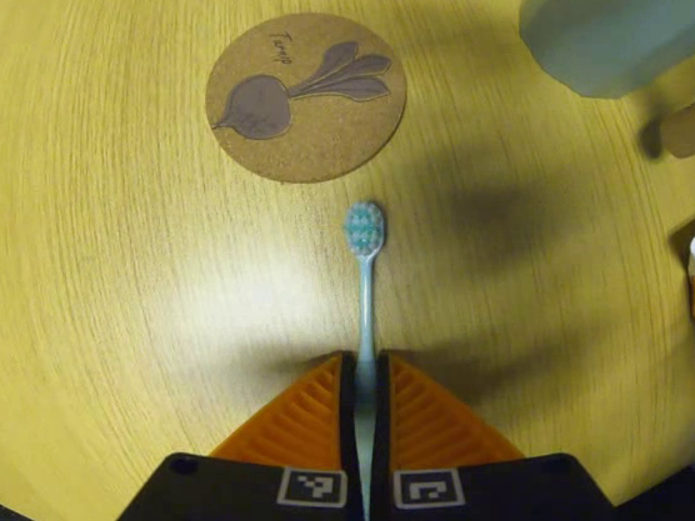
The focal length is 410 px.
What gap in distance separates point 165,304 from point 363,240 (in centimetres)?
8.3

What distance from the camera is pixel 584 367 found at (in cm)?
15.0

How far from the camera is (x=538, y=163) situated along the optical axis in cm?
14.9

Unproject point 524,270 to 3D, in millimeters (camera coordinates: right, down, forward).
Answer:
(70, 6, 149)

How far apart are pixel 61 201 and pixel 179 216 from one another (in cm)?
6.5

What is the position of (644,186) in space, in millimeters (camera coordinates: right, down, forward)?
(141, -34, 149)

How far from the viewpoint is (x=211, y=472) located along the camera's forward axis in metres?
0.07

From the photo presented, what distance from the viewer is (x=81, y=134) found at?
0.483 ft

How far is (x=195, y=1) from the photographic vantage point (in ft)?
0.48

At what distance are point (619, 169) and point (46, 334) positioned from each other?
28.1cm

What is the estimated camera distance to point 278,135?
146 mm

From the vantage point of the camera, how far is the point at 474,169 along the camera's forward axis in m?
0.15

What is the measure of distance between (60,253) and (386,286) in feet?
0.47

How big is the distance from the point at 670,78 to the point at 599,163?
0.09m

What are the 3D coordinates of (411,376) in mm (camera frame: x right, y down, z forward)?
(21, 46, 131)

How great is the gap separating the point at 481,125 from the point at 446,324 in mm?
92

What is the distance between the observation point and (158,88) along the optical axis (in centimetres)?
14.8

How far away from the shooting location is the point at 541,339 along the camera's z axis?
149mm
